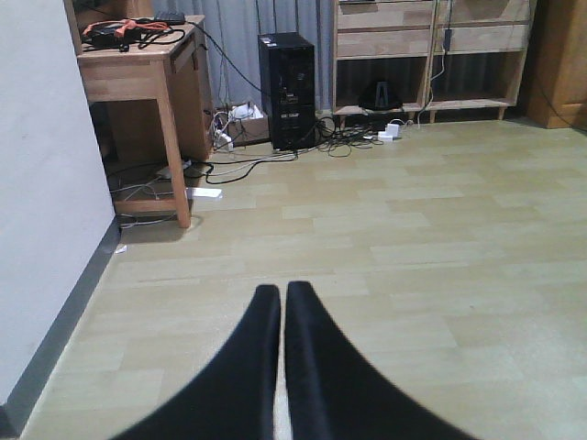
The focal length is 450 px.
lens-to-spot at pixel (494,424) distance: 1.07 m
camera-nearest of the spot at pixel (377,54) and the spot at pixel (106,235): The spot at pixel (106,235)
3D distance between the spot at pixel (533,255) and the spot at pixel (353,38): 1.62 m
estimated depth of the spot at pixel (353,38): 2.69 m
closer to camera (the spot at pixel (533,255) vs the spot at pixel (436,348)): The spot at pixel (436,348)
3D dist the spot at pixel (494,424) to the spot at pixel (99,314): 1.16 m
sensor-to-spot at pixel (99,314) distance: 1.46 m
